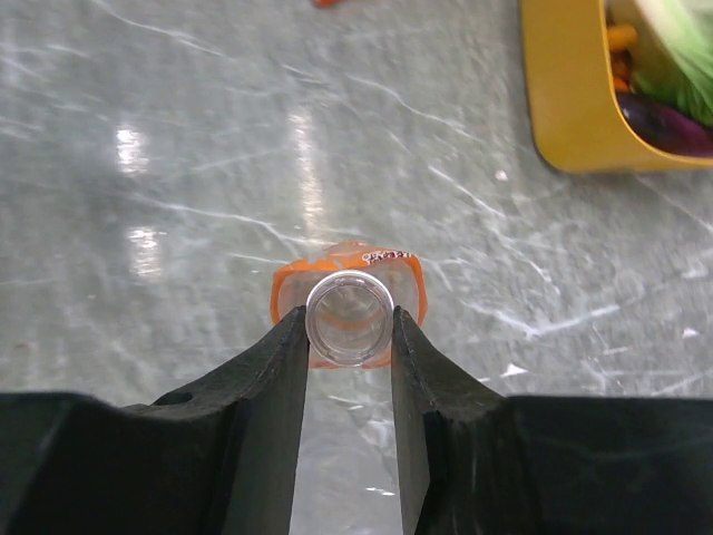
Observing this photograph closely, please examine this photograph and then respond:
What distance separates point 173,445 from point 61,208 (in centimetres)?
35.5

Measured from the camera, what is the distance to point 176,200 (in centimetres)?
34.4

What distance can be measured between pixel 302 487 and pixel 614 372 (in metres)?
0.308

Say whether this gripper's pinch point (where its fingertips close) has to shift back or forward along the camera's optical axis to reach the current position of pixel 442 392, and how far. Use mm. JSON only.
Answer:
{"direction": "back", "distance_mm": 72}

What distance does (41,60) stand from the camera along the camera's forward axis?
1.075 ft

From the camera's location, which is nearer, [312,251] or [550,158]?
[312,251]

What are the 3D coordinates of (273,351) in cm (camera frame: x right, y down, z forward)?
(-2.1, 2.0, 10.2)

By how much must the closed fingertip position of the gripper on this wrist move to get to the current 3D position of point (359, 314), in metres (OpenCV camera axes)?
(0.004, -0.003, -0.016)

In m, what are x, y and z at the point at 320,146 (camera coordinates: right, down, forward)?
(-0.037, -0.099, 0.367)

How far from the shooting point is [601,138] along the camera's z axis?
0.315m

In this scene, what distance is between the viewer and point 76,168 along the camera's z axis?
0.331m

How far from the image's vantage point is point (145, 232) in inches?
13.36

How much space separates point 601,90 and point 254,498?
0.327 m

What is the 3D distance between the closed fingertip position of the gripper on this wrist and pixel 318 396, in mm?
234

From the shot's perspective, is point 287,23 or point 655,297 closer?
point 287,23

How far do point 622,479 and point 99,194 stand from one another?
0.382 metres

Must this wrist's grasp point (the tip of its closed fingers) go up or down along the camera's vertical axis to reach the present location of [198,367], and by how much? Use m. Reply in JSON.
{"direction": "down", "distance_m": 0.062}

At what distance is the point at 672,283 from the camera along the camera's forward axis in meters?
0.432

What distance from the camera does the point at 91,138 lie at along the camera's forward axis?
1.094ft

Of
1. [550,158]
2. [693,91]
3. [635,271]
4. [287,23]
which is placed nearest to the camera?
[693,91]

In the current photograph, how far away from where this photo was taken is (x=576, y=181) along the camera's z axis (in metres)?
0.413

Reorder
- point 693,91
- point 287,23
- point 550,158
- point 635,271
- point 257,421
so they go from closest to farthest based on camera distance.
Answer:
1. point 257,421
2. point 693,91
3. point 287,23
4. point 550,158
5. point 635,271

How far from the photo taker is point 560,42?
1.097 ft

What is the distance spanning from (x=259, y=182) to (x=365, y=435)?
0.229m

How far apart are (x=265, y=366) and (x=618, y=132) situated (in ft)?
0.988

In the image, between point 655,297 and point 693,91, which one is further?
point 655,297

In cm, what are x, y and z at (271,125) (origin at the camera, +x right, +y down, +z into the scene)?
(-7.7, -11.5, 35.9)
